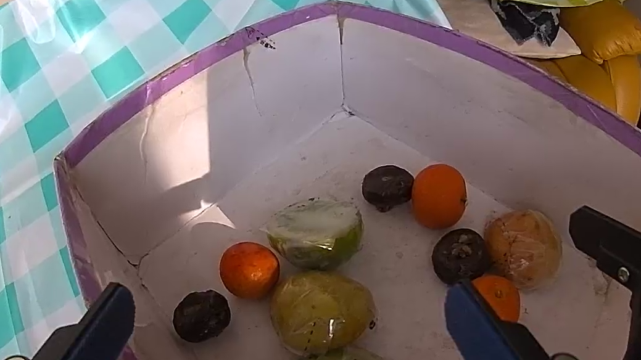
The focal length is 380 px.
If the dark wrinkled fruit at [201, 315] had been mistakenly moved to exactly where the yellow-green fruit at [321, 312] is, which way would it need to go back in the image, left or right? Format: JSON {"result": "left"}
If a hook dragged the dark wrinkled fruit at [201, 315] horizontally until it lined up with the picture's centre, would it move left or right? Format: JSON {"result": "right"}
